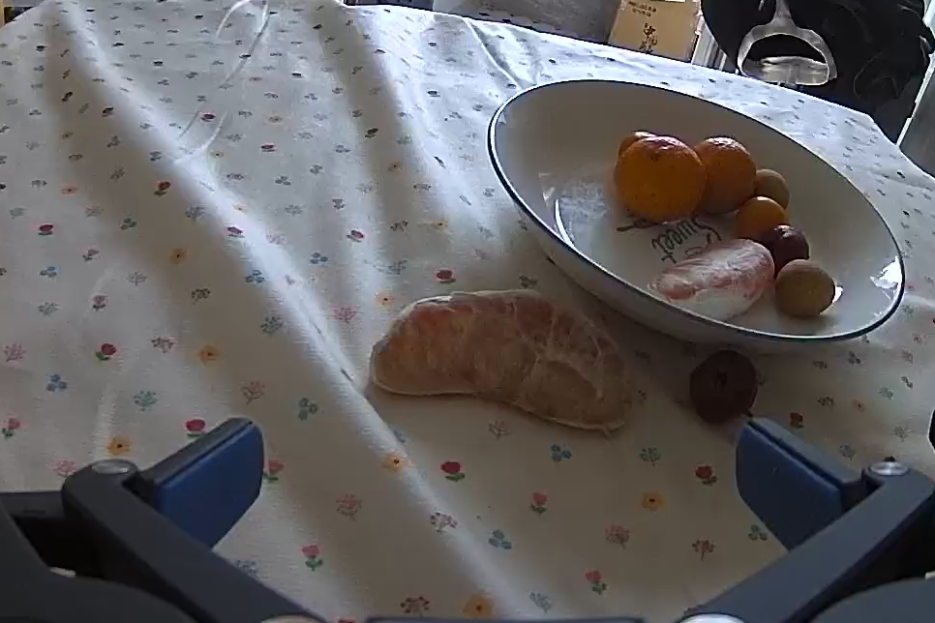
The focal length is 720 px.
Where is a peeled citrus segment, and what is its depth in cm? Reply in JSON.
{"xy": [506, 359], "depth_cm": 24.4}
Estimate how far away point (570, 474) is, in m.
0.23
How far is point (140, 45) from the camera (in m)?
0.41
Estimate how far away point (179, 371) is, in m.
0.22
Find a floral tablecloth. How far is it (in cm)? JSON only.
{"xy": [75, 228], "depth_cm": 26.3}
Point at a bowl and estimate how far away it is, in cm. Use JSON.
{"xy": [869, 306], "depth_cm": 28.9}
